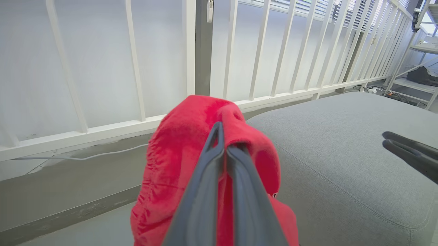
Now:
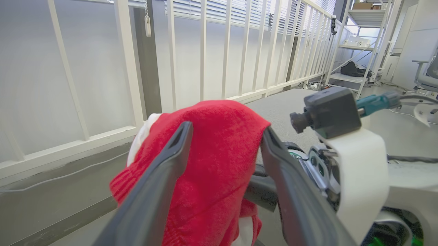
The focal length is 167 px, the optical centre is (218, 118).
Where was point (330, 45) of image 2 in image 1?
[398, 45]
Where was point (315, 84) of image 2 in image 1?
[374, 89]
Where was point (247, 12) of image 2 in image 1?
[313, 1]
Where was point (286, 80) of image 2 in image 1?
[343, 80]
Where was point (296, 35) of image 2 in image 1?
[362, 31]
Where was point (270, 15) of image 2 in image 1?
[336, 5]
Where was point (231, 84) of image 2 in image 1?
[283, 79]
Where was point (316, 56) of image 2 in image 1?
[380, 56]
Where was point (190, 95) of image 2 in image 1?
[240, 88]
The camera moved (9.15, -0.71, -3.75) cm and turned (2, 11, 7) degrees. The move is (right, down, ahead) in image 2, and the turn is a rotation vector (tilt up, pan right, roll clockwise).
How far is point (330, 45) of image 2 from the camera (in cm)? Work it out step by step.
In image 1: (398, 45)
Lens distortion: too large to triangulate
Depth by eye ≈ 282.2 cm
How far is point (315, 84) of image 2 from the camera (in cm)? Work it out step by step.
In image 1: (374, 89)
Lens distortion: too large to triangulate
Depth by eye ≈ 283.7 cm
